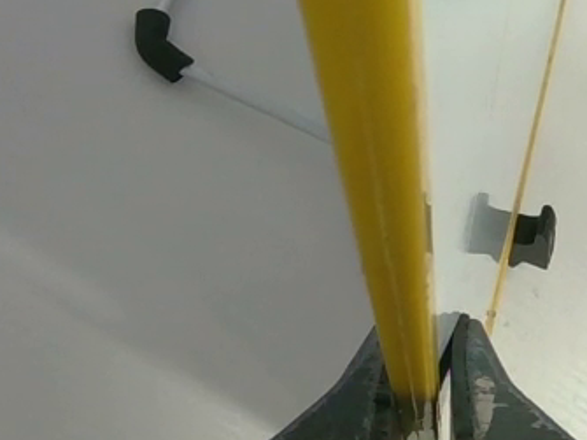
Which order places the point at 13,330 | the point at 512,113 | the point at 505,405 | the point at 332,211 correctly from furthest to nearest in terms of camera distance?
1. the point at 512,113
2. the point at 332,211
3. the point at 13,330
4. the point at 505,405

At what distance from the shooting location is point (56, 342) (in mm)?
222

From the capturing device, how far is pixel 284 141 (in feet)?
0.904

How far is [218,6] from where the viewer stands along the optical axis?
28.3 cm

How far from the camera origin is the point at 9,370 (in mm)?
215

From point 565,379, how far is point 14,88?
0.730 feet

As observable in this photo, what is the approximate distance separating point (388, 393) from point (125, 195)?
159 mm

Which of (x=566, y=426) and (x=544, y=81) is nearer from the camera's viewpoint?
(x=566, y=426)

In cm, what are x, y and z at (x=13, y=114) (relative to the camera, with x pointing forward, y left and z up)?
(23.9, 8.0, 3.0)

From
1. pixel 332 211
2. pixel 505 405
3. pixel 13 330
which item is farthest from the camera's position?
pixel 332 211

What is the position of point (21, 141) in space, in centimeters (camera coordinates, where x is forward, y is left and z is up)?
(23.8, 7.7, 2.3)

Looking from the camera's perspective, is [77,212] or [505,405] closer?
[505,405]

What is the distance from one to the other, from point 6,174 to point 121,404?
0.073 metres

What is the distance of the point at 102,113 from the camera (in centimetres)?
25.1

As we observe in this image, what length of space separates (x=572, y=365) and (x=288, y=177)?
0.459ft

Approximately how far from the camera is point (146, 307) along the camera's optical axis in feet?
0.772

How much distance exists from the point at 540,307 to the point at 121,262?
165 mm

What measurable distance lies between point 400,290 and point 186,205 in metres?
0.177

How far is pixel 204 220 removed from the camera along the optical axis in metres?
0.252

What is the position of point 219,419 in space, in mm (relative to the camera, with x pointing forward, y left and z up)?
(232, 21, -60)

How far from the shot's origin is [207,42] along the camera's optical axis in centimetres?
27.7

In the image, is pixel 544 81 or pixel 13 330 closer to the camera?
pixel 13 330

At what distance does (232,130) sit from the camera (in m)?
0.268
